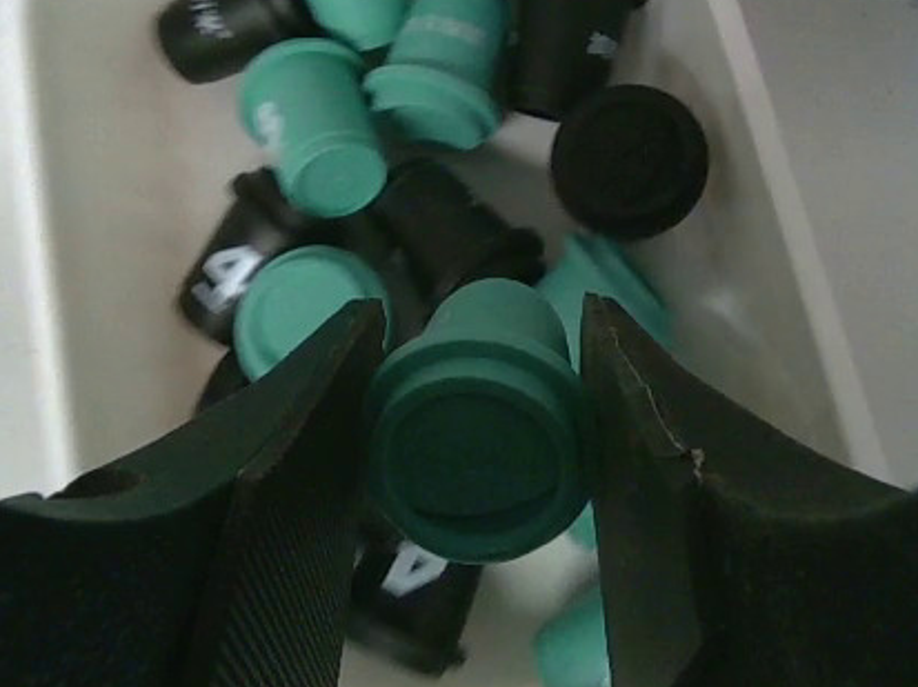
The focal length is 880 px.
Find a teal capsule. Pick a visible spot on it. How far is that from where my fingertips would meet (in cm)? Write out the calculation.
Where the fingertips would meet: pixel (448, 327), depth ≈ 14.9 cm
Teal capsule: pixel (476, 439), depth ≈ 11.6 cm
Ahead = object depth − fingertip depth = 11.6 − 14.9 = -3.3 cm
Right of the fingertips ≈ 0.5 cm
Down from the fingertips ≈ 1.1 cm
Straight-line distance = √(ahead² + right² + down²) = √((-3.3)² + 0.5² + 1.1²) = 3.5 cm
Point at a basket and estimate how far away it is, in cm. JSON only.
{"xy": [43, 127], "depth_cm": 19.8}
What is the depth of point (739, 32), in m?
0.18
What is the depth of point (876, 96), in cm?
23.5
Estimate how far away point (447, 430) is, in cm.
11.6
